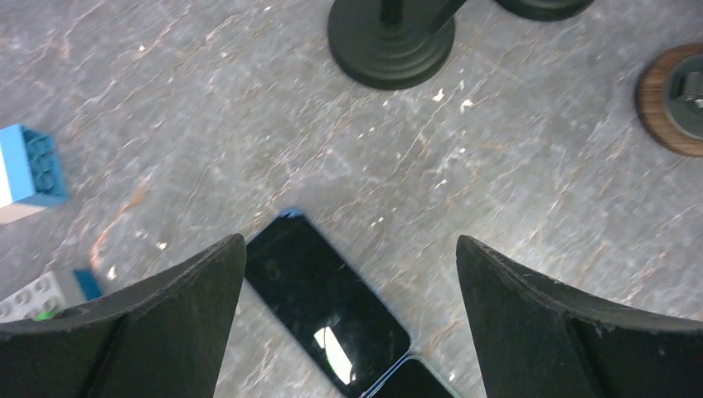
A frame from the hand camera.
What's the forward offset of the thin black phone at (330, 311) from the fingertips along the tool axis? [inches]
1.2 in along the approach axis.
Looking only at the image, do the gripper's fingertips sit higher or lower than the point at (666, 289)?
The gripper's fingertips are higher in the image.
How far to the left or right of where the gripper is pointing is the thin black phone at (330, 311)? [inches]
Should be 0.7 in to the left.
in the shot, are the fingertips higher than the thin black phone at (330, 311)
Yes.
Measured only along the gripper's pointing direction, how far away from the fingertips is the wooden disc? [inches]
Something like 5.4 in.
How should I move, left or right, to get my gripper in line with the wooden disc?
The wooden disc? right.
